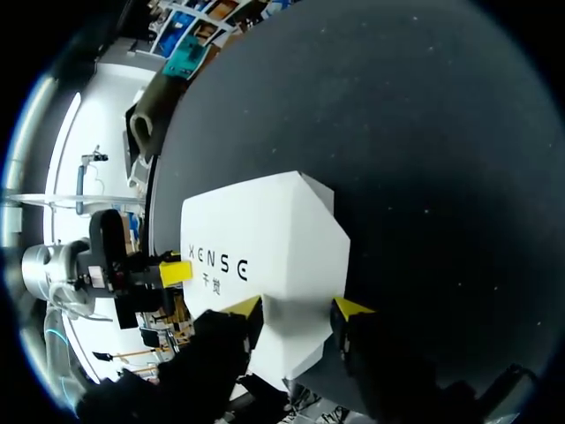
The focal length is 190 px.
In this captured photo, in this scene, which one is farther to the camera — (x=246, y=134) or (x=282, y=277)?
(x=246, y=134)

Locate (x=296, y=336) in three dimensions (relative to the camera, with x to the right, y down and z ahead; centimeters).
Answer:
(0.1, 7.0, 10.2)

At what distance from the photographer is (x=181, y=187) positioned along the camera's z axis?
1.152ft

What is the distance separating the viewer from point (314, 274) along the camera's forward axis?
0.344 ft

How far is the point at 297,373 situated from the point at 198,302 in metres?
0.137

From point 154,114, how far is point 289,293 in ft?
6.593

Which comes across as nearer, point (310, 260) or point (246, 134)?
point (310, 260)

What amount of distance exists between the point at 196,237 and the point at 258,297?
128 millimetres

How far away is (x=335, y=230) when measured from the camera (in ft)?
0.362

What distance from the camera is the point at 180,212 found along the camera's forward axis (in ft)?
1.119

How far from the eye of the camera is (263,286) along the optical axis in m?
0.110

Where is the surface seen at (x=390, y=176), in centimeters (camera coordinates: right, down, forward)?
(6.4, -3.3, 10.9)

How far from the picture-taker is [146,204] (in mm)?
949

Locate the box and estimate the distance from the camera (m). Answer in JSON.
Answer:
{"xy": [266, 238], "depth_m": 0.110}

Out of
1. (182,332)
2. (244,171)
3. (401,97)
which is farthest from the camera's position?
(182,332)

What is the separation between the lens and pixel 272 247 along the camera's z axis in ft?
0.350

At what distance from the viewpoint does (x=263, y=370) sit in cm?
11.6

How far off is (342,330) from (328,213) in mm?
66
